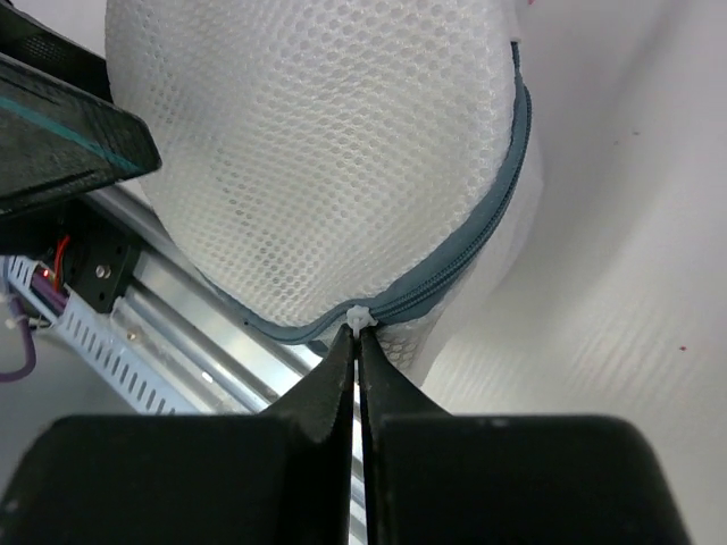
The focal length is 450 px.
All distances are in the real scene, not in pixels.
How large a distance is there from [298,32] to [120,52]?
0.229 feet

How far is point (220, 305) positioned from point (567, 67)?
0.245 meters

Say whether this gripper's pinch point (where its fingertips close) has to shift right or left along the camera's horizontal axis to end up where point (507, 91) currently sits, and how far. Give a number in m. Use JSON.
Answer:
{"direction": "right", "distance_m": 0.039}

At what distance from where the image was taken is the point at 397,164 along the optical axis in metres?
0.123

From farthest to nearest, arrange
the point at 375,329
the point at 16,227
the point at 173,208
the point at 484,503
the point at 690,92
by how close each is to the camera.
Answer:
1. the point at 16,227
2. the point at 690,92
3. the point at 173,208
4. the point at 375,329
5. the point at 484,503

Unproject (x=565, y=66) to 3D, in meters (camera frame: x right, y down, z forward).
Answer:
(0.097, -0.099, 0.209)

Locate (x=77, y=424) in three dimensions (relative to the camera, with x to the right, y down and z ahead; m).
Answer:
(-0.022, 0.012, 0.035)

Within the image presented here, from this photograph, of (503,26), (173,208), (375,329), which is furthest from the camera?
(173,208)

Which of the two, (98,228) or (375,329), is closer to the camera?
(375,329)

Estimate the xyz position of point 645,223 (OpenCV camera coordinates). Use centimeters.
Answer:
(12.7, -2.3, 19.7)

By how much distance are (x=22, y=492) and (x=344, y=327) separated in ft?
0.351

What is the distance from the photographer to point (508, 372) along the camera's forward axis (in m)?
0.223

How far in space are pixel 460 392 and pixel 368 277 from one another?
0.423ft

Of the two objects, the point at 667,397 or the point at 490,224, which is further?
the point at 667,397

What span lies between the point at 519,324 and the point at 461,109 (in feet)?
0.448

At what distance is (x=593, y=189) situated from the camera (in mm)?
205

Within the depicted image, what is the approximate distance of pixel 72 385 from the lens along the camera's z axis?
14.62 inches

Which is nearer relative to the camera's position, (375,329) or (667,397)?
(375,329)

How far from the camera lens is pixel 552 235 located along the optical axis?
21.3 cm

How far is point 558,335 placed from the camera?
0.213 meters

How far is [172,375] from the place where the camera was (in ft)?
1.052

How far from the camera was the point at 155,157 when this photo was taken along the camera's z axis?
106mm

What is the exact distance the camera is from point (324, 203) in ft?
0.442

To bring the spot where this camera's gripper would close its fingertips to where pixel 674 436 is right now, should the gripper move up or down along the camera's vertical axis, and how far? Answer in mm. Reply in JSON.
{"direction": "down", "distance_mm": 51}

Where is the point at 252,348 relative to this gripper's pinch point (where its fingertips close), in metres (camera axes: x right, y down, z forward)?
(-0.069, 0.028, 0.142)

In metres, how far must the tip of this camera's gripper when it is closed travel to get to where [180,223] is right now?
0.077
